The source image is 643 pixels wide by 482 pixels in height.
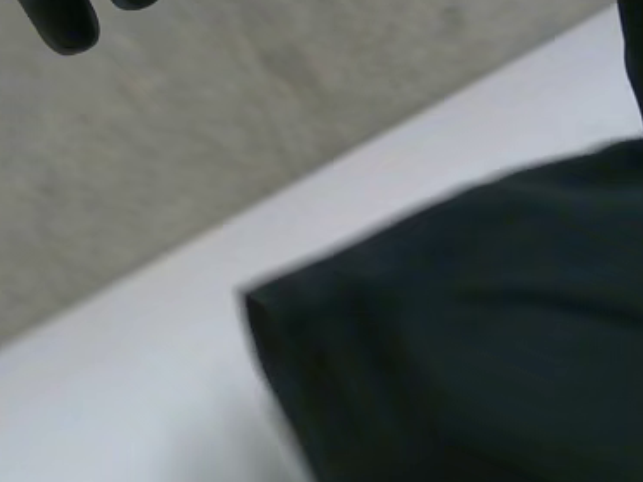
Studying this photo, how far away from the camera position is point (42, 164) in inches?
22.57

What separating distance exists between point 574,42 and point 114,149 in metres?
0.468

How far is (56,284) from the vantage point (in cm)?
59.9

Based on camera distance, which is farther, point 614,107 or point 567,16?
point 567,16

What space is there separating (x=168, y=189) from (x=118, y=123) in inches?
2.86

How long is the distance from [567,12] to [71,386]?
62.0 cm

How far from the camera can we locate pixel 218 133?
0.621 metres

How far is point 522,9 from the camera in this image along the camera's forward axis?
707mm

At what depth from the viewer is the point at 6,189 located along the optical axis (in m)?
0.568

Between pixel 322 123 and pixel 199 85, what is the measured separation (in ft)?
0.406

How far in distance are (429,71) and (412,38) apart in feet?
0.127

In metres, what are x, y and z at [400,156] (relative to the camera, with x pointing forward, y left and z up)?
(0.604, -0.071, 0.076)

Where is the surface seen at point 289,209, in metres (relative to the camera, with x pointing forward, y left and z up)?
(0.599, 0.028, 0.028)

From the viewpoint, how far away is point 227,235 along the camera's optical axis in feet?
1.989

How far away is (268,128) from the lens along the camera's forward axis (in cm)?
63.7

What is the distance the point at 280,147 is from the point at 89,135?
0.173 m

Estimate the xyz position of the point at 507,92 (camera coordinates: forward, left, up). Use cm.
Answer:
(63.6, -17.7, 14.2)

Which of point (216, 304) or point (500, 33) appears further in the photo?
point (500, 33)

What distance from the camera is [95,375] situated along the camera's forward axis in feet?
1.550

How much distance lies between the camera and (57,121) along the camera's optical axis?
57.0 cm

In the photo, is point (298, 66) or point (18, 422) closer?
point (18, 422)
